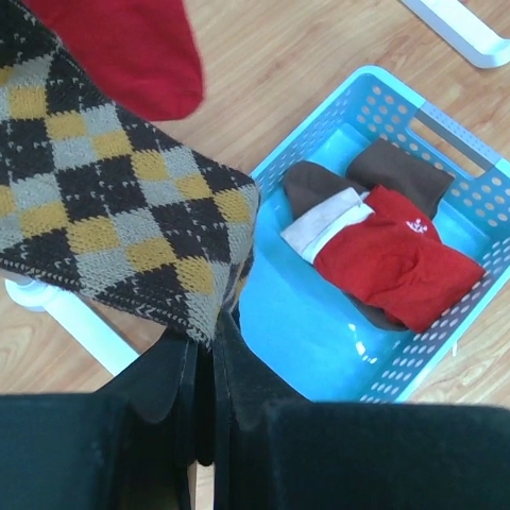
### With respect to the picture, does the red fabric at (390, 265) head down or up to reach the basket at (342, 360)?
down

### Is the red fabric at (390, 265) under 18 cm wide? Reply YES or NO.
YES

